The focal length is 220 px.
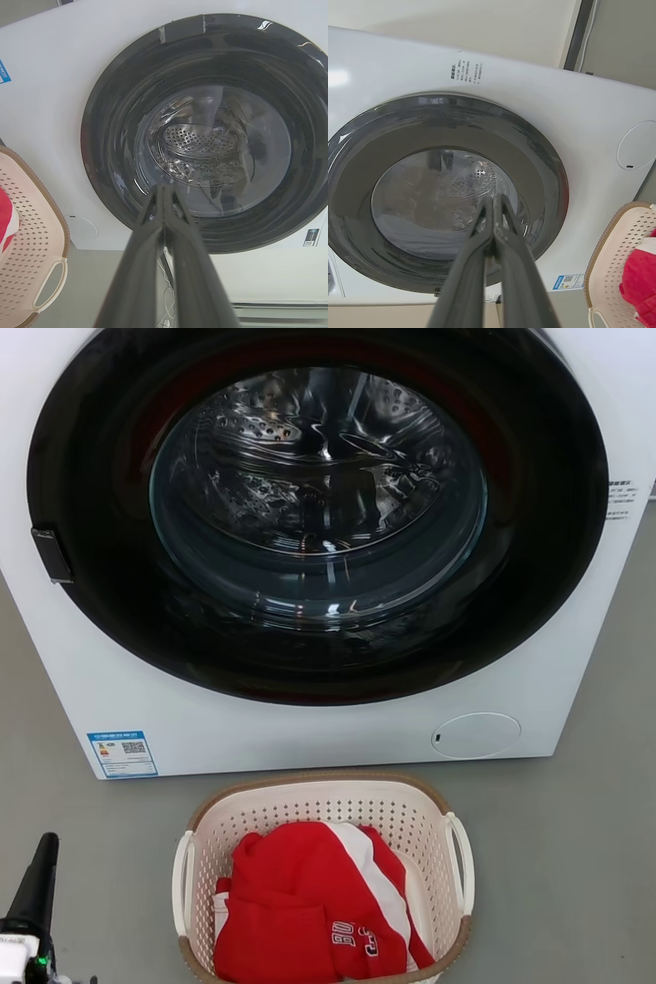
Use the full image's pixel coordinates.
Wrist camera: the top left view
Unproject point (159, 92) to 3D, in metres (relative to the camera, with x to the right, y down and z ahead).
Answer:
(-0.009, -0.122, 0.373)

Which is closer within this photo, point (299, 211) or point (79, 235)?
point (299, 211)

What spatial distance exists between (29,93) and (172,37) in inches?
11.98

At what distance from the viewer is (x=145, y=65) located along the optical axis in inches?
13.08

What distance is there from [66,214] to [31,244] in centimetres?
12.7

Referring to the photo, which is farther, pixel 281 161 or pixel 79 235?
pixel 79 235

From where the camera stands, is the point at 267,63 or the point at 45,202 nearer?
the point at 267,63

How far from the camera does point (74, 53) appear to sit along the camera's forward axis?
1.193 ft

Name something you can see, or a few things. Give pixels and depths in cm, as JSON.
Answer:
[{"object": "laundry basket", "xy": [31, 237], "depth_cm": 52.5}]

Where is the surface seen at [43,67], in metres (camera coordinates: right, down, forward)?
(-0.217, -0.173, 0.389)

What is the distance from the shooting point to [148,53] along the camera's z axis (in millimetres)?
318

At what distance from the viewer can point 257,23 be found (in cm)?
28.0

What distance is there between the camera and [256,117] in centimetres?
38.8

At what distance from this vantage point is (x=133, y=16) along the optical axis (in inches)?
12.41

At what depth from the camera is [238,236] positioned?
0.50 meters

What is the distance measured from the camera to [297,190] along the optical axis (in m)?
0.42

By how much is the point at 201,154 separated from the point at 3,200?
0.42 metres

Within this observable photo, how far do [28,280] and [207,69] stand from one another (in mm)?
543
